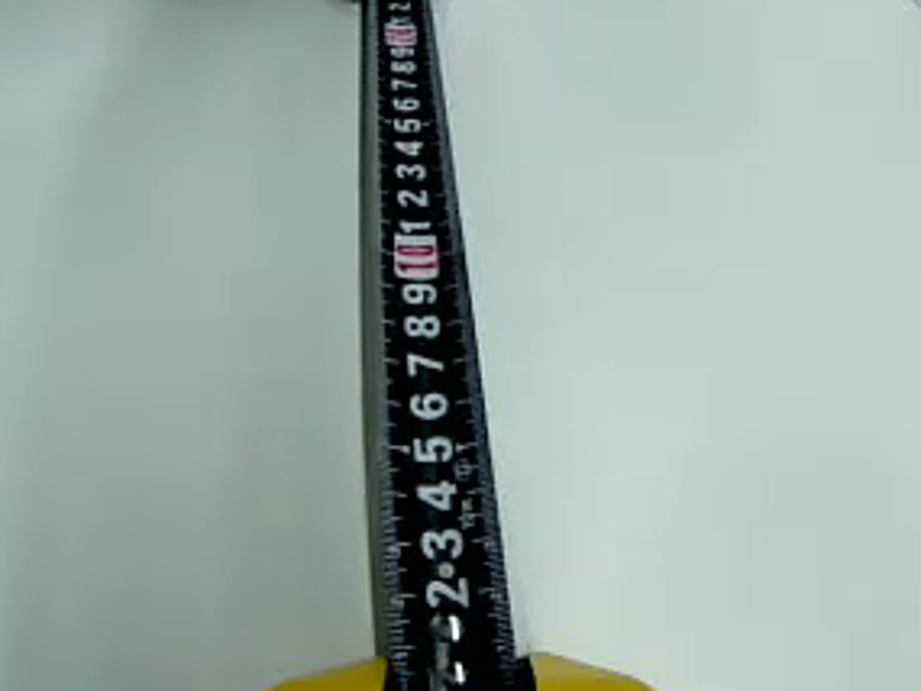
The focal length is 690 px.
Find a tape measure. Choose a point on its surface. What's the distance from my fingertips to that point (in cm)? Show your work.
Where the fingertips would meet: pixel (490, 655), depth ~ 12.5 cm
Tape measure: pixel (441, 592), depth ~ 12.1 cm
Ahead = object depth - fingertip depth = 12.1 - 12.5 = -0.4 cm
Right of the fingertips ~ -0.9 cm
Down from the fingertips ~ -1.5 cm
Total distance = sqrt(ahead**2 + right**2 + down**2) = sqrt((-0.4)**2 + (-0.9)**2 + (-1.5)**2) = 1.8 cm
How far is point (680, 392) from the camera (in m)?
0.163
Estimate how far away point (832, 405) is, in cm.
16.2
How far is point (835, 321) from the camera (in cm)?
17.5
